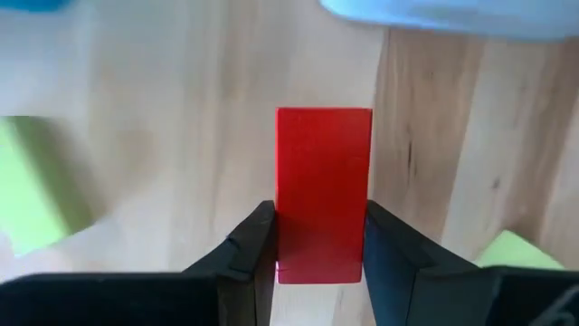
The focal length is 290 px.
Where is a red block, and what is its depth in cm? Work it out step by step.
Position in the image: (322, 135)
Endpoints: (323, 109), (323, 282)
Apparent size = 282 − 109 = 173 px
Physical size ≈ 5.5 cm
Depth = focal length × physical size / apparent size = 290 × 5.5 / 173 = 9.2 cm
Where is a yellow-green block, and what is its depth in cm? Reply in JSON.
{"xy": [45, 211], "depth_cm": 13.6}
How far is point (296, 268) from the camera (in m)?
0.093
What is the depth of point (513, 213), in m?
0.134
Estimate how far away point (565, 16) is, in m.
0.117
